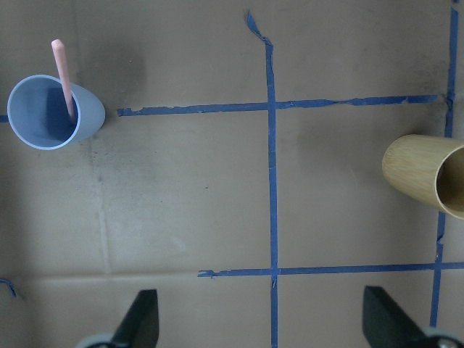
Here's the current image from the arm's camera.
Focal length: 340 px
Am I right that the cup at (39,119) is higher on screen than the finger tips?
Yes.

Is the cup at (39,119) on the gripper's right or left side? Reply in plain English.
Relative to the end effector, the cup at (39,119) falls on the left.

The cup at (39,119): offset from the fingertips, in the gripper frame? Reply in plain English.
In the end effector's own frame, reaching the cup at (39,119) takes a move of 247 mm to the left, 101 mm up and 255 mm forward.

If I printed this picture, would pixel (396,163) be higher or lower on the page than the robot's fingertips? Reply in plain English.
In the picture, pixel (396,163) appears higher than the robot's fingertips.

